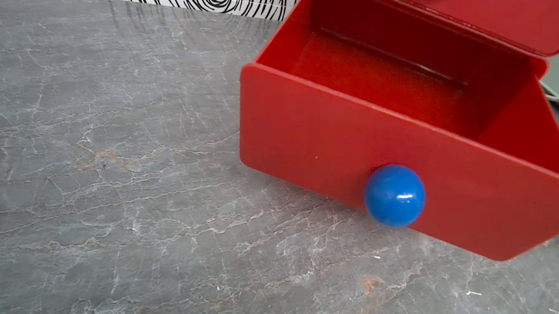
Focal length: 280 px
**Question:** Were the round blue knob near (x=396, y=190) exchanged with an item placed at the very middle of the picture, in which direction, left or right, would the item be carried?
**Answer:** Right.

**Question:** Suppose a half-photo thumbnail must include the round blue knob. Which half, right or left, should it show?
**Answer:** Right.

